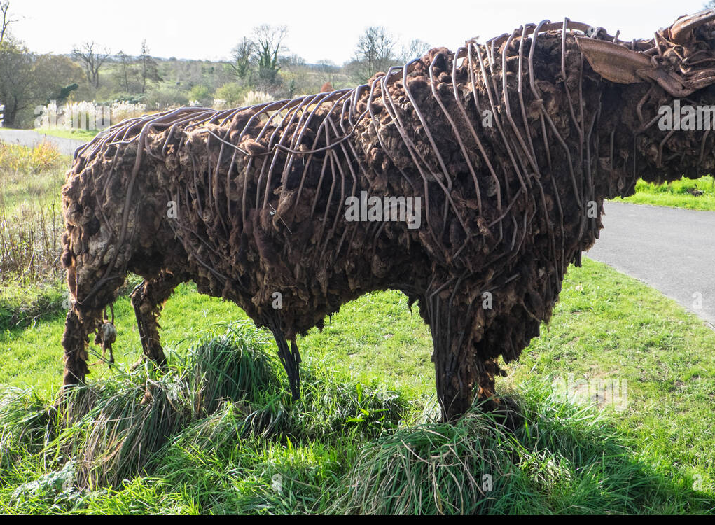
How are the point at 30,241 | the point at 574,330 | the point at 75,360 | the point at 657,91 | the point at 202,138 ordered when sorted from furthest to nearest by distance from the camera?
1. the point at 30,241
2. the point at 574,330
3. the point at 75,360
4. the point at 202,138
5. the point at 657,91

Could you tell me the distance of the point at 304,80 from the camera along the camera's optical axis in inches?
1256

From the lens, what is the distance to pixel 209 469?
9.81 ft

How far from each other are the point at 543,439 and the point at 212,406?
2.14 metres

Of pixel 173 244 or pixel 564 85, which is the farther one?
pixel 173 244

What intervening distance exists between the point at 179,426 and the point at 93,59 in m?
41.6

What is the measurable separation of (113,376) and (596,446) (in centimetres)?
311

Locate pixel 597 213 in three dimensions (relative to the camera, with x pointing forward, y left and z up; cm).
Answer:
(244, -117, 24)

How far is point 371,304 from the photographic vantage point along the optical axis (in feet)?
20.6

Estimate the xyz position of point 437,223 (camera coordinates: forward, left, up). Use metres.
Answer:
(2.43, -0.38, 0.19)

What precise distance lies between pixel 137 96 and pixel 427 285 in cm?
3561

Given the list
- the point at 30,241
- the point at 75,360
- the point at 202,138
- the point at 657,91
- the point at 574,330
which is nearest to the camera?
the point at 657,91

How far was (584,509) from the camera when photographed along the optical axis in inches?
98.3

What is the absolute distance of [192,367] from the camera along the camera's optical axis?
374cm

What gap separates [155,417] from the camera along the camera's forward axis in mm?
3340

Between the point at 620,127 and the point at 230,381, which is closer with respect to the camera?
the point at 620,127

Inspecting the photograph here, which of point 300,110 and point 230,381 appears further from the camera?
point 230,381

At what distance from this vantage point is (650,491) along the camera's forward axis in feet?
9.05

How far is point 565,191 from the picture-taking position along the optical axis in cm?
236

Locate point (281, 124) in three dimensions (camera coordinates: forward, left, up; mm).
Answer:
(2800, 412, 752)

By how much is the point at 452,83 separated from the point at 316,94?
885 millimetres

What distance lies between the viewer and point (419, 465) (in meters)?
2.53
